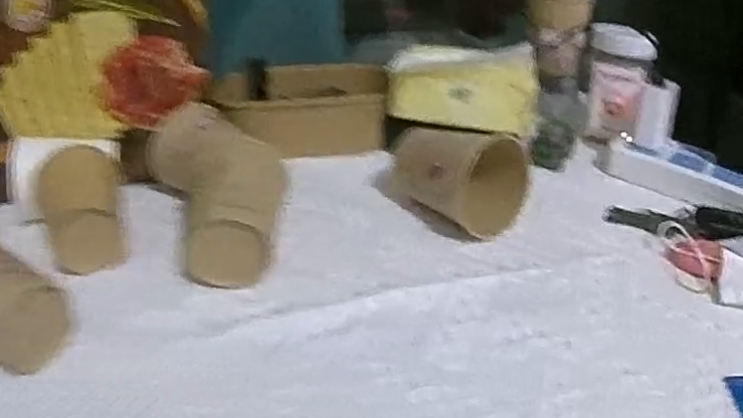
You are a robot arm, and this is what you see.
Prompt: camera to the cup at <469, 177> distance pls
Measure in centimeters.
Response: approximately 42.6 cm

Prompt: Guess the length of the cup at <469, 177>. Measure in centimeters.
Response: approximately 9.6 cm

